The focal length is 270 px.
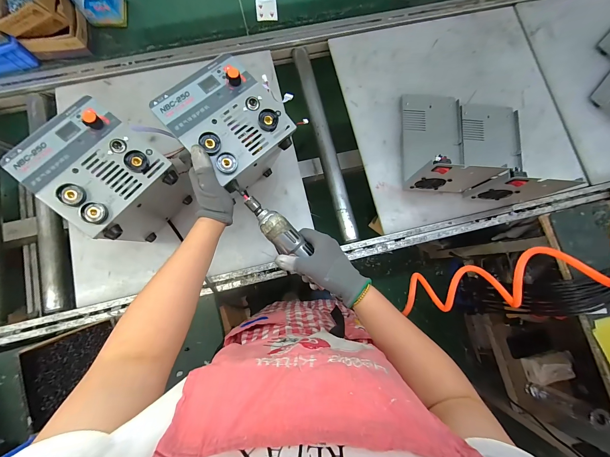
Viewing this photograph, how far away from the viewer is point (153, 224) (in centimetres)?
62.5

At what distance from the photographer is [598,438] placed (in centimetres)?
82.0

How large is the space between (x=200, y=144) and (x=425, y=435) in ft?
1.36

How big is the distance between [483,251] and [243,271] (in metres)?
0.92

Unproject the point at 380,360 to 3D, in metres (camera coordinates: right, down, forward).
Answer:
(0.084, 0.147, 0.297)

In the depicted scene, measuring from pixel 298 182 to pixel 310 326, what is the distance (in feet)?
1.22

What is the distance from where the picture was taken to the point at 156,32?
75.2cm

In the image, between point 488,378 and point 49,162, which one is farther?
point 488,378

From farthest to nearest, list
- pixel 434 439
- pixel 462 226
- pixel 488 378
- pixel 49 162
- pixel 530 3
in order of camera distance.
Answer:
pixel 488 378
pixel 530 3
pixel 462 226
pixel 49 162
pixel 434 439

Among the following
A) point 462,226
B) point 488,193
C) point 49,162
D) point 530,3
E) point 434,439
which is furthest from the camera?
point 530,3

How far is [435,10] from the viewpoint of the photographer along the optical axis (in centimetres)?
79.7

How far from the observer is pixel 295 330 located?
1.520 ft

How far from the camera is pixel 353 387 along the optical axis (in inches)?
9.51

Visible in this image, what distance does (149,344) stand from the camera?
313mm

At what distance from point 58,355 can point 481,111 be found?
119.1 cm

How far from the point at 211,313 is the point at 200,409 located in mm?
440

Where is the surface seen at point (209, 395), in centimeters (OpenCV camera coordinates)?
(-8.1, 14.1, 22.6)

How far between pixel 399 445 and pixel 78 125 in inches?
21.79

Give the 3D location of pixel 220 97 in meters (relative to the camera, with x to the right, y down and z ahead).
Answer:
(-0.131, -0.204, 0.414)

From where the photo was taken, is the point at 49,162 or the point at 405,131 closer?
the point at 49,162

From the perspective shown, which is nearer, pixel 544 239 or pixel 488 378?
pixel 544 239

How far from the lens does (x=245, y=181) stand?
66.7 cm

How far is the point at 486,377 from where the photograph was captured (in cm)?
127.0
